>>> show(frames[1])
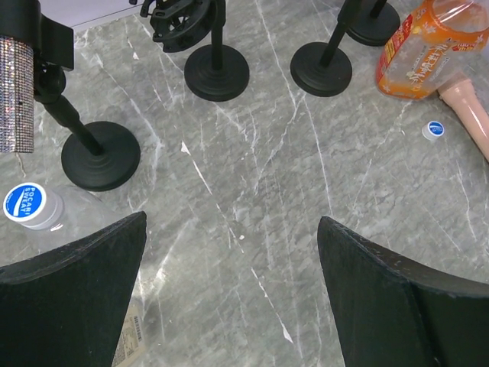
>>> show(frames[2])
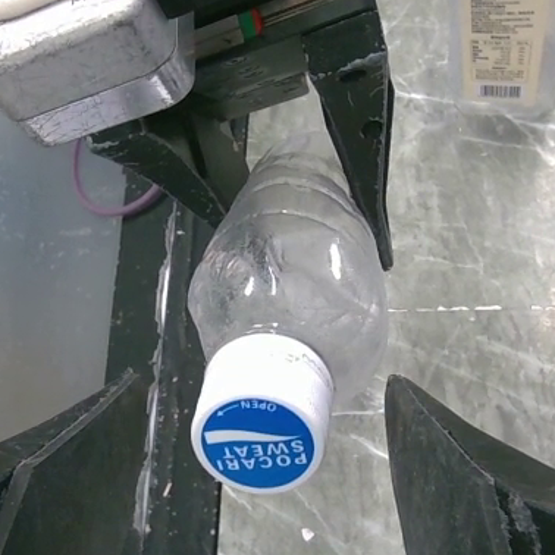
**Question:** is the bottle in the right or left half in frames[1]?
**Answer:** right

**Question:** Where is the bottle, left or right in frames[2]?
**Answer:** right

